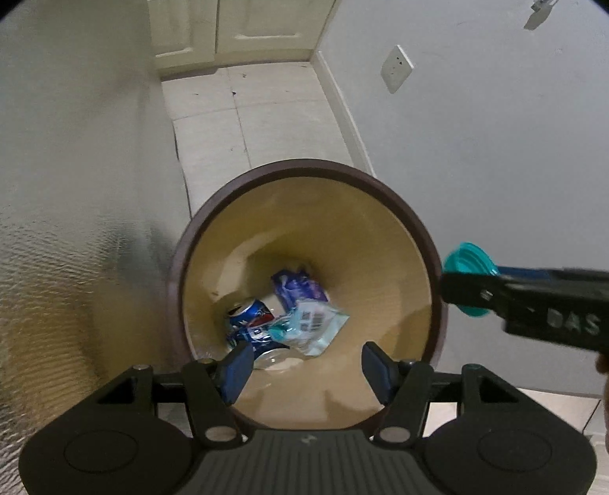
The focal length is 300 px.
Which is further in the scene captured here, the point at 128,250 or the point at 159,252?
the point at 159,252

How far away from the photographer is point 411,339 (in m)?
0.281

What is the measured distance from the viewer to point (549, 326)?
82mm

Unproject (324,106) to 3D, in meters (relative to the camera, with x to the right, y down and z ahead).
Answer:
(0.064, -0.477, 0.916)

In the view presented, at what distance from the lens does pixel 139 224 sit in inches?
12.42

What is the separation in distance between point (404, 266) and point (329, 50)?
2.864 ft

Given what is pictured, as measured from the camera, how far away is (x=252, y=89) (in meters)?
0.868

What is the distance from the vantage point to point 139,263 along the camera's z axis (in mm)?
286

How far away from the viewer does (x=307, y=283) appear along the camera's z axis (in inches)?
18.08

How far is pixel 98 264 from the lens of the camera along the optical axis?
18.3cm

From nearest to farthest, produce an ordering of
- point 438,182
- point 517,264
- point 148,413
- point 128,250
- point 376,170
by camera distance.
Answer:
point 148,413 < point 128,250 < point 517,264 < point 438,182 < point 376,170

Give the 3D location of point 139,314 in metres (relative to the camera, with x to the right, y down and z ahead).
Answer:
(-0.160, 0.061, 0.248)

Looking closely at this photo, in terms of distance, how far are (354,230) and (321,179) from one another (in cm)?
9.5

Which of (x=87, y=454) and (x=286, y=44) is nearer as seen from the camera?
(x=87, y=454)

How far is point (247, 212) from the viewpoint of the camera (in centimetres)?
27.6

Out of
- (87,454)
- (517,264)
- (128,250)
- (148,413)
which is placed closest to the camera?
(87,454)

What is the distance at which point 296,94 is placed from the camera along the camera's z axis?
2.962ft

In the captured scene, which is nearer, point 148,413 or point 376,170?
point 148,413

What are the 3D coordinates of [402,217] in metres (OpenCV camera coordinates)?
(0.095, -0.030, 0.275)

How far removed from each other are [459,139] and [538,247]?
0.255 m

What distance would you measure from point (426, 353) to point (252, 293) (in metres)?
0.291

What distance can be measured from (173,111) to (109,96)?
0.629m

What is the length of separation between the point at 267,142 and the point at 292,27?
0.423 meters
